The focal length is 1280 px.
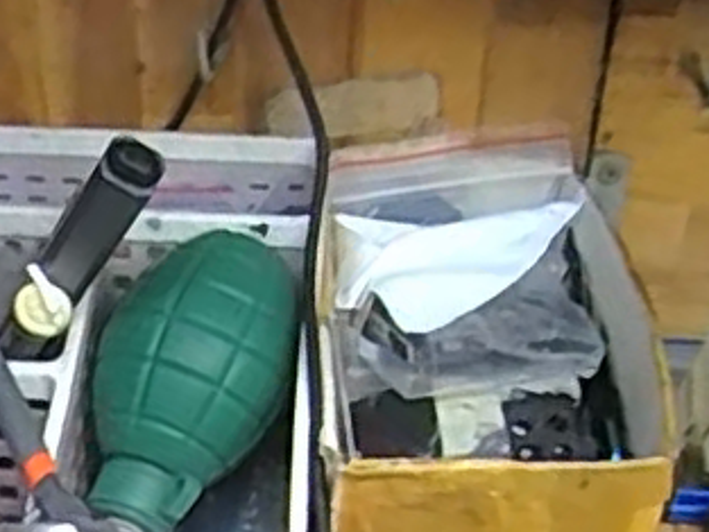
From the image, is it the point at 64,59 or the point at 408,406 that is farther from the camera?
the point at 64,59

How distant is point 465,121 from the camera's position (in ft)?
1.61

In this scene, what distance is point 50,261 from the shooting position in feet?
1.18

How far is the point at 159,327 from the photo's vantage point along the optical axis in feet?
1.24

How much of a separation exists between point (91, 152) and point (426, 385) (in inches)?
5.99

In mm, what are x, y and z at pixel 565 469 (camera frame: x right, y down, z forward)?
(57, 55, 348)

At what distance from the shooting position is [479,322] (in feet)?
1.47

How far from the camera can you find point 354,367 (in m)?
0.44

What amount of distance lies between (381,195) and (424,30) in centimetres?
6.5

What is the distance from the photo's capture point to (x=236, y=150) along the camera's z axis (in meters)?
0.47

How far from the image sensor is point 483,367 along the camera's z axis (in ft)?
1.42

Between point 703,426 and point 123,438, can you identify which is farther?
point 703,426

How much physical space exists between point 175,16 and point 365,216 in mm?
103

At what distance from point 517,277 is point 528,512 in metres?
0.12

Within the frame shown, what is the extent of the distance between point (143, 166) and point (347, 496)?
0.353ft

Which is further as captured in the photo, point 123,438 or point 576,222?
point 576,222

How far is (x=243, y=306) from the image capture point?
385mm

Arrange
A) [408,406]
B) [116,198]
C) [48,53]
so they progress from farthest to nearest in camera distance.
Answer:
[48,53], [408,406], [116,198]

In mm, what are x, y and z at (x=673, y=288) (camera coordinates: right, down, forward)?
(130, 9, 527)

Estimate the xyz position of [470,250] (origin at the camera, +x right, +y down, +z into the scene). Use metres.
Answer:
(0.042, -0.006, 0.465)

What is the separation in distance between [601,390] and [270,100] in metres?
0.17

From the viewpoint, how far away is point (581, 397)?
0.42 m

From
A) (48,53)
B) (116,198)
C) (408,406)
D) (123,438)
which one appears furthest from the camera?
(48,53)
